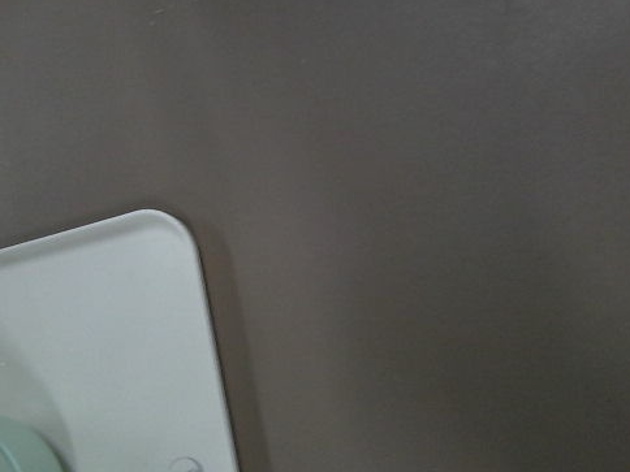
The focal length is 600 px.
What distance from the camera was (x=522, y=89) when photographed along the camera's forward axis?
31.2cm

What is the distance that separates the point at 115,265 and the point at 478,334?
9.13 inches

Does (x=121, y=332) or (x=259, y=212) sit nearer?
(x=259, y=212)

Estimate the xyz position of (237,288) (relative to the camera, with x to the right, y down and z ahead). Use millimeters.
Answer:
(-47, 32, 367)

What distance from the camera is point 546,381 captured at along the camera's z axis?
309 millimetres

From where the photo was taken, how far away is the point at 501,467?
1.039 feet

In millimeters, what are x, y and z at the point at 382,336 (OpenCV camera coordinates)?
(38, 56, 337)

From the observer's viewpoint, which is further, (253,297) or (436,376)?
(253,297)

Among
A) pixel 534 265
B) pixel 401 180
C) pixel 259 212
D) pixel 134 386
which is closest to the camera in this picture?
pixel 534 265

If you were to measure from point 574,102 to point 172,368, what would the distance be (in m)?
0.28

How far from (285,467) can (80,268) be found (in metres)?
0.19

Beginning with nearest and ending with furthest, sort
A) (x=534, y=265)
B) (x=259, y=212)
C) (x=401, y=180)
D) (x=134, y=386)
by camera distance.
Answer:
(x=534, y=265), (x=401, y=180), (x=259, y=212), (x=134, y=386)

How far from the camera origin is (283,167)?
0.35 meters

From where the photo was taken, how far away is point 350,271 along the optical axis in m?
0.34

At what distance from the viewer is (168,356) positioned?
0.38 metres

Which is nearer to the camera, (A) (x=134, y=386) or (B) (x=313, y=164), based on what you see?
(B) (x=313, y=164)

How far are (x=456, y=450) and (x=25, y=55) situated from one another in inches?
14.93

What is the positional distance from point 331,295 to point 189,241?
0.10m

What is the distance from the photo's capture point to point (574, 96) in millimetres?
303

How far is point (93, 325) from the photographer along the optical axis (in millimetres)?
399

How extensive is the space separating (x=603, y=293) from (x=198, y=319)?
0.753 ft

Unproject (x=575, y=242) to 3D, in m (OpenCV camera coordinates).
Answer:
(0.132, 0.003, 0.304)

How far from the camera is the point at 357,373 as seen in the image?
1.123 ft
